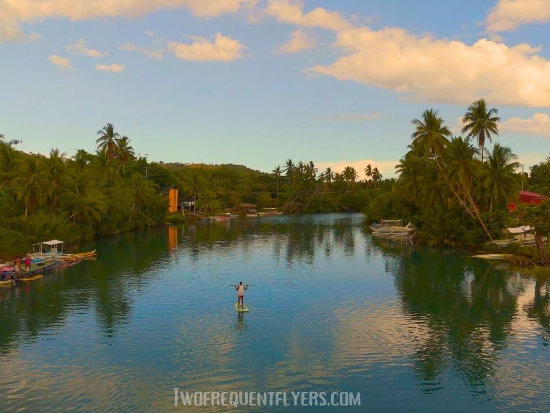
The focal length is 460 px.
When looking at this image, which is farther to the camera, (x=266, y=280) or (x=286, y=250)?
(x=286, y=250)

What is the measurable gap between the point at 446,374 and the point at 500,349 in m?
5.81

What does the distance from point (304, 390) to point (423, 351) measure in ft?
30.0

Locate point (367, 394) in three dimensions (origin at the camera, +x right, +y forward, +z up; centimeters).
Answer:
(440, 2197, -894)

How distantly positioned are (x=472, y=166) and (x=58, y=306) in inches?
2238

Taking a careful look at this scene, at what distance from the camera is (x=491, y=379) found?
935 inches

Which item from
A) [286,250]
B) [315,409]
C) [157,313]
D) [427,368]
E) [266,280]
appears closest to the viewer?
[315,409]

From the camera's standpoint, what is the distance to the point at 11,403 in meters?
20.3

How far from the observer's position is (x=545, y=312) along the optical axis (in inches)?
1429

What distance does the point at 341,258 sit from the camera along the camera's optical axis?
217ft

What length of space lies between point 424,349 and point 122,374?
1743 centimetres

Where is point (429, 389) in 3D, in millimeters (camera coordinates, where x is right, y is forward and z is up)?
(7566, 22590, -8917)

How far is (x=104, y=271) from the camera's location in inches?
2110

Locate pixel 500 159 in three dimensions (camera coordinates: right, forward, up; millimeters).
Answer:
(34503, 70996, 7233)

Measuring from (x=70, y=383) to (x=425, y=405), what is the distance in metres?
17.0

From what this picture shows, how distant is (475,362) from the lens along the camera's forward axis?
84.9ft

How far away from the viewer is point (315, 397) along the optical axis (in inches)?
846

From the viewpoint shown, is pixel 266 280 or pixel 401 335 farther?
pixel 266 280

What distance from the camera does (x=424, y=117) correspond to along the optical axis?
243 feet

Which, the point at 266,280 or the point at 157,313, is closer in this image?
the point at 157,313

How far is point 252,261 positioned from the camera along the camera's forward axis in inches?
2437

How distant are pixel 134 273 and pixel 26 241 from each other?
16.0 meters

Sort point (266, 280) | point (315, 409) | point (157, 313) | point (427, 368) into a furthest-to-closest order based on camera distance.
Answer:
point (266, 280) > point (157, 313) > point (427, 368) > point (315, 409)
